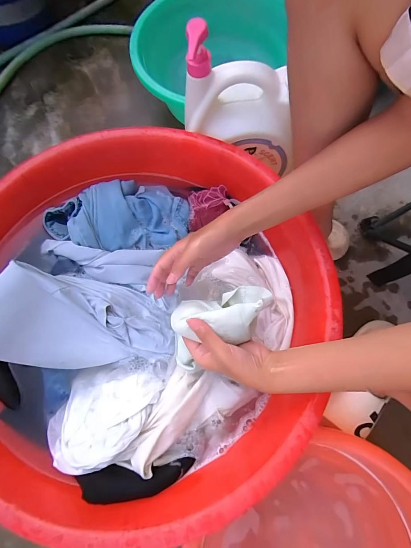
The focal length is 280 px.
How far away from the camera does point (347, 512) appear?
40.7 centimetres

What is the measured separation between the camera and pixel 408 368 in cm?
26.4

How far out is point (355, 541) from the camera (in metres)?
0.401

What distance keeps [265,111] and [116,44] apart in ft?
2.129

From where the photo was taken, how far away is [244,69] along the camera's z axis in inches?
16.39

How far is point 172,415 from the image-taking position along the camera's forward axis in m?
0.387

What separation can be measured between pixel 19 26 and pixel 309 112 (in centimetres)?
92.5

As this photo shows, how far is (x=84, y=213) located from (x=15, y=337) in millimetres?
214

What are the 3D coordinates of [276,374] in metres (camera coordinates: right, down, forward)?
(0.079, 0.113, 0.314)

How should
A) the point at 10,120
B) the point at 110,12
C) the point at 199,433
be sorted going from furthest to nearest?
the point at 110,12 → the point at 10,120 → the point at 199,433

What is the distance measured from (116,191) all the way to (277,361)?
14.93 inches

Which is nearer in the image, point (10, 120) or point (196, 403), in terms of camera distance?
point (196, 403)

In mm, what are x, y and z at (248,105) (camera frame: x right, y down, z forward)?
(71, -282, 467)

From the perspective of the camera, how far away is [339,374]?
0.290 m

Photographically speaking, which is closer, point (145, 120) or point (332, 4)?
point (332, 4)

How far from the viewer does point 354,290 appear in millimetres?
569

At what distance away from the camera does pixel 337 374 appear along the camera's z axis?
0.290 meters

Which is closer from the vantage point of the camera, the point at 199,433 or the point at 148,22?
the point at 199,433

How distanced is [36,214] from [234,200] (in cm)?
35.1

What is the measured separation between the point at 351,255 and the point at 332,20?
0.443 metres

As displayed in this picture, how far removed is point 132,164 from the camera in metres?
0.510

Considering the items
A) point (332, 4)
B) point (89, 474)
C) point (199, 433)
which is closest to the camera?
point (332, 4)

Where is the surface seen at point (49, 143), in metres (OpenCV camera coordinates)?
(-0.402, -0.336, 0.720)
